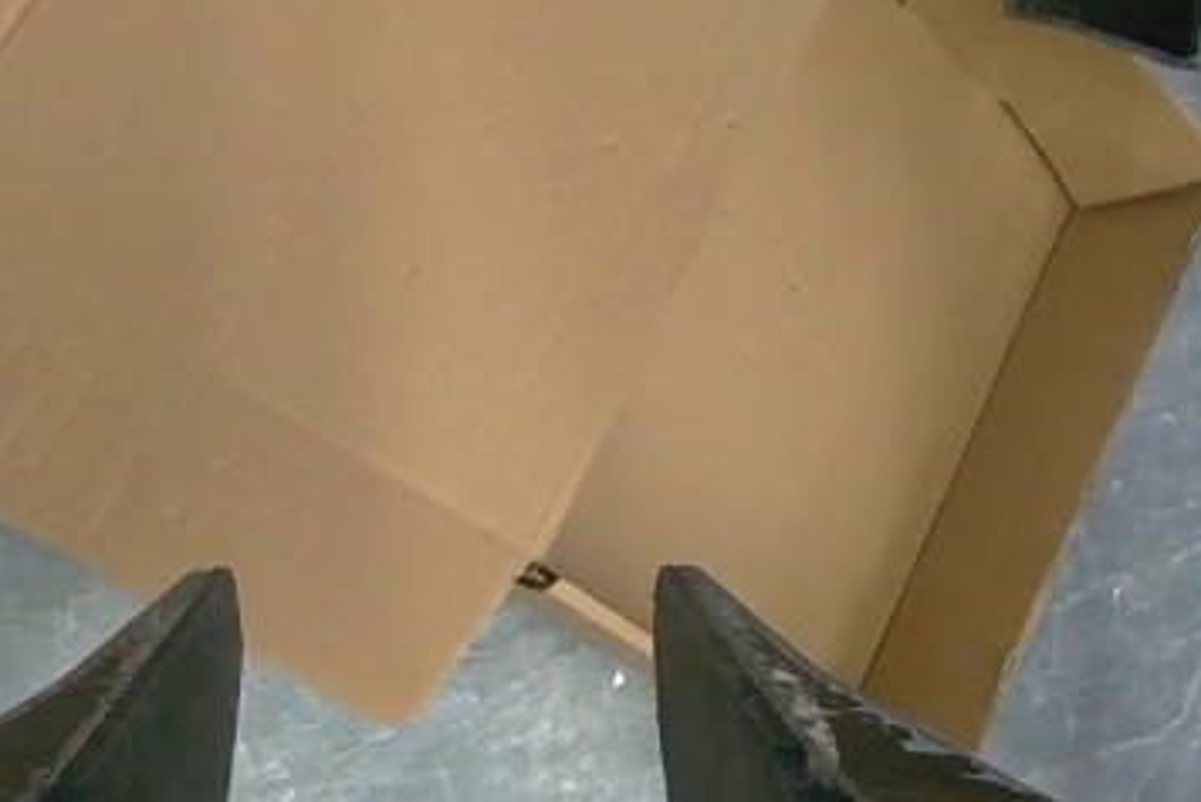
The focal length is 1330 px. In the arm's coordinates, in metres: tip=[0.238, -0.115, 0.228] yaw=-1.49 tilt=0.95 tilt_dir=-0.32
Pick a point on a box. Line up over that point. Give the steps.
Box: at (306, 5)
Going straight down, the gripper lands at: (80, 494)
Gap right in the image ~ 0.051 m
Gap up in the image ~ 0.113 m
Image right, in the arm's axes = (cos(yaw), sin(yaw)) = (cos(-1.49), sin(-1.49)) = (0.081, -0.997)
Image up, in the arm's axes = (-sin(yaw), cos(yaw)) = (0.997, 0.081)
Move = gap right * image right + gap up * image up = 0.051 * (0.081, -0.997) + 0.113 * (0.997, 0.081) = (0.117, -0.042) m
New position = tip + move = (0.238, -0.115) + (0.117, -0.042) = (0.355, -0.157) m
Length of the move = sqrt(0.117**2 + (-0.042)**2) = 0.124 m
Lined up to begin with (within 0.02 m)? 0.124 >= 0.02, so no
